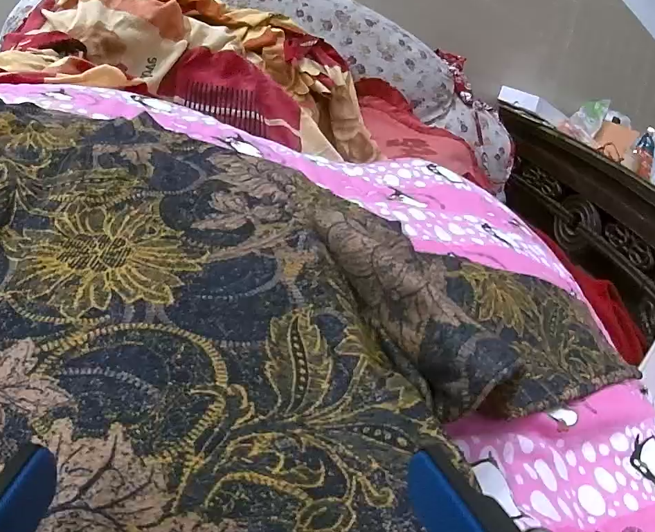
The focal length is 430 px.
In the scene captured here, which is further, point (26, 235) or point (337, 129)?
point (337, 129)

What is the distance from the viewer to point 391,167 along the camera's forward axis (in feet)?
1.78

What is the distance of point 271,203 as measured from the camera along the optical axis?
27.1cm

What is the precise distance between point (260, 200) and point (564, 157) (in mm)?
1159

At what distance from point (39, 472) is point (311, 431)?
11.1cm

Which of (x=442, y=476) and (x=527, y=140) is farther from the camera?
(x=527, y=140)

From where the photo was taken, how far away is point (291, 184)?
303 mm

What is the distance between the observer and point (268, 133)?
0.72 m

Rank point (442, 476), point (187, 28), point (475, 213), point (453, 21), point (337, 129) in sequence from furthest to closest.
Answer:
point (453, 21) → point (337, 129) → point (187, 28) → point (475, 213) → point (442, 476)

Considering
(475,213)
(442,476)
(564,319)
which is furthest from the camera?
(475,213)

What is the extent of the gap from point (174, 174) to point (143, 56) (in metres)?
0.51

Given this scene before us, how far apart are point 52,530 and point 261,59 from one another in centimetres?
82.1

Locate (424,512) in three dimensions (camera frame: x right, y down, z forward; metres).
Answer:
(0.029, 0.062, 0.096)

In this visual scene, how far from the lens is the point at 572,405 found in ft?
0.85

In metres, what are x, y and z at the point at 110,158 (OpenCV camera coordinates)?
(-0.133, -0.073, 0.239)

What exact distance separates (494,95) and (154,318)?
60.55 inches

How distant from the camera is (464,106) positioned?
1.05m

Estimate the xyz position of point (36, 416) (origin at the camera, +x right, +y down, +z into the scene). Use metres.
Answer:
(-0.101, 0.052, 0.116)

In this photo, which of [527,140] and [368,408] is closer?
[368,408]

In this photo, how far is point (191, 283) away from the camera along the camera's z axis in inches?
7.84

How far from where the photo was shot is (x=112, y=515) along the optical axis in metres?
0.10

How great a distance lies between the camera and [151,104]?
41.8 centimetres

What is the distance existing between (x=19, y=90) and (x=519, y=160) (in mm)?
1326
